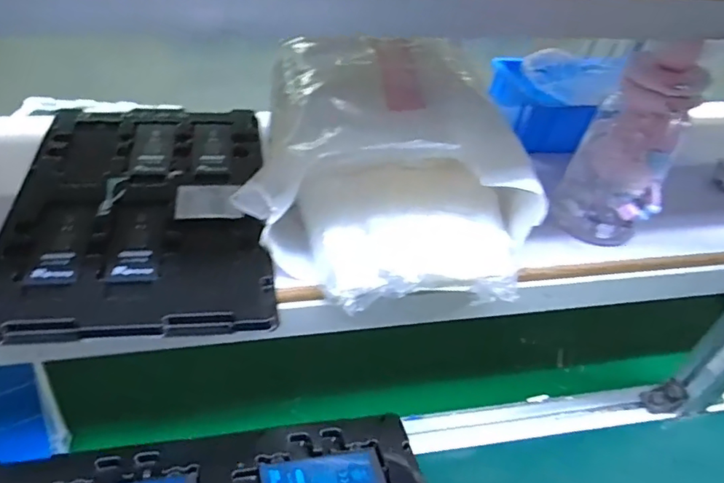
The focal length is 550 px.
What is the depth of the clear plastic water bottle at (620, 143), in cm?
49.1
